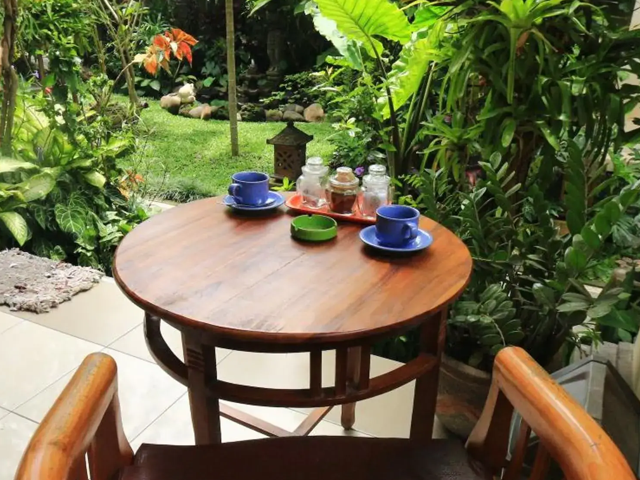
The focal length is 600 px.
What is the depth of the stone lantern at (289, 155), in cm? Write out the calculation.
Endpoints: (291, 121), (291, 182)
True span: about 36.1 cm
Span in pixels = 182 - 121 = 61 px
Distance from the camera = focal length * true span / span in pixels = 600 * 36.1 / 61 = 355.1 cm
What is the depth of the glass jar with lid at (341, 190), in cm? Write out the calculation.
Endpoints: (345, 166), (341, 214)
True span: about 12.5 cm
Span in pixels = sqrt((345 - 341)^2 + (214 - 166)^2) = 48 px
Distance from the camera = focal length * true span / span in pixels = 600 * 12.5 / 48 = 156.2 cm
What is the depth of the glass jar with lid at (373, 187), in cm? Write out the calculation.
Endpoints: (373, 164), (373, 217)
True span: about 13.9 cm
Span in pixels = 217 - 164 = 53 px
Distance from the camera = focal length * true span / span in pixels = 600 * 13.9 / 53 = 157.4 cm
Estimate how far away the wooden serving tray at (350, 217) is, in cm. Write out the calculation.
Endpoints: (285, 200), (369, 225)
True span: about 23.1 cm
Span in pixels = sqrt((369 - 285)^2 + (225 - 200)^2) = 88 px
Distance from the camera = focal length * true span / span in pixels = 600 * 23.1 / 88 = 157.5 cm
